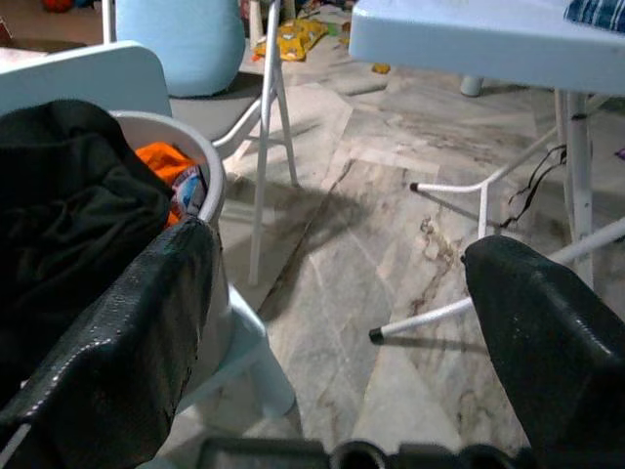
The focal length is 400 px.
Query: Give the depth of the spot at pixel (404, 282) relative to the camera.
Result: 1.029 meters
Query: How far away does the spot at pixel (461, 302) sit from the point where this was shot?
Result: 0.852 meters
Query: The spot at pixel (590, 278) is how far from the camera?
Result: 0.740 meters
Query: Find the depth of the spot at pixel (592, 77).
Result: 0.322 meters
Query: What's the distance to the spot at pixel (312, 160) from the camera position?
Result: 1.361 meters
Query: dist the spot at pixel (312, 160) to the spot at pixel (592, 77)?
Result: 1.070 meters
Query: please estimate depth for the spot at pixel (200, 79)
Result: 0.859 meters
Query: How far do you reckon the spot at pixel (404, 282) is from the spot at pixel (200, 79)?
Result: 0.691 meters
